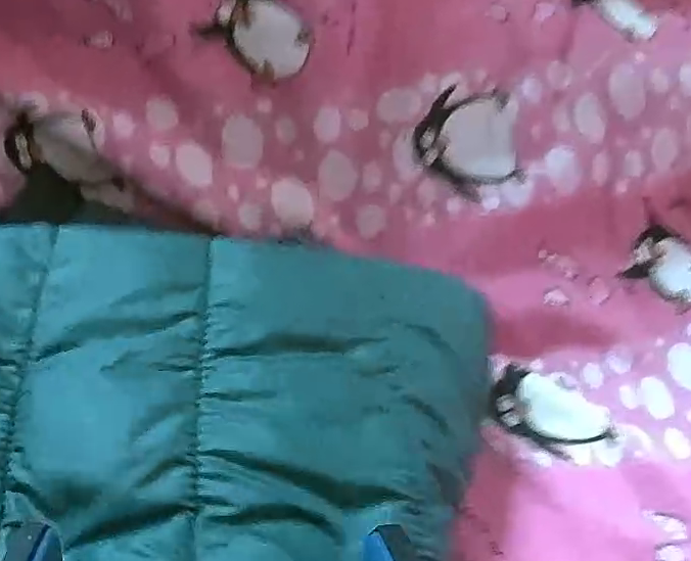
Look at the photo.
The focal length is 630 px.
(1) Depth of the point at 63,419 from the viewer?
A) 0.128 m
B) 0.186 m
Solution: A) 0.128 m
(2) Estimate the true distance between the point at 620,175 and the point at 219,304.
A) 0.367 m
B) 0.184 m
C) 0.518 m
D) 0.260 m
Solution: B) 0.184 m
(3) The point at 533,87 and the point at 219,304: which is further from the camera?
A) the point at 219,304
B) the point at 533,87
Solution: B) the point at 533,87
